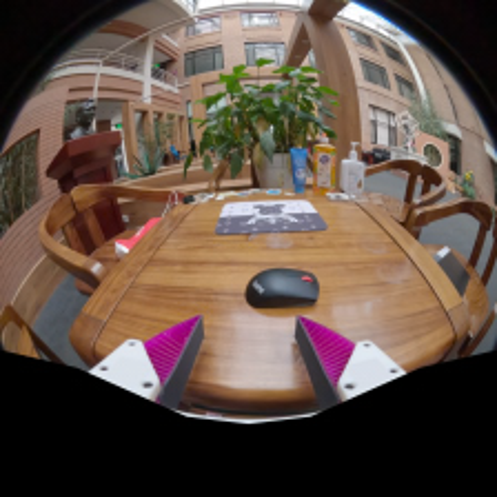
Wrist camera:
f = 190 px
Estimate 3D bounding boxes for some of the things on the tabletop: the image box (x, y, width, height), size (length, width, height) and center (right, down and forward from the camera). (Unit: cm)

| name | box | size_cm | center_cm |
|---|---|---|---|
| black computer mouse | [246, 268, 74, 40] | [9.2, 4.3, 2.7] | [4.5, 5.3, 24.4] |

